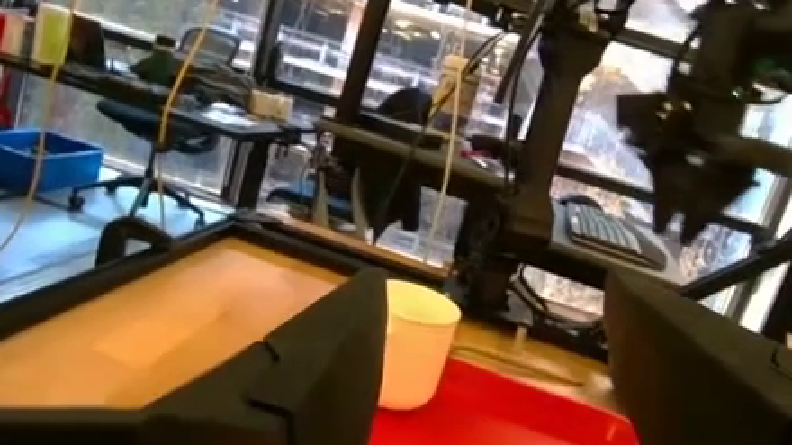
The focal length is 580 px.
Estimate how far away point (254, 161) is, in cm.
240.5
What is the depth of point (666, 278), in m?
1.069
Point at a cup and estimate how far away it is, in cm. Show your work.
Pixel: (423, 317)
Edge pixels: (415, 407), (424, 287)
Span in the image = sqrt((424 - 415)**2 + (407 - 287)**2) = 120 px
Physical span ~ 10.8 cm
Distance = focal length * physical span / span in the image = 580 * 10.8 / 120 = 52.2 cm
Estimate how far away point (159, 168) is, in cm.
343.1
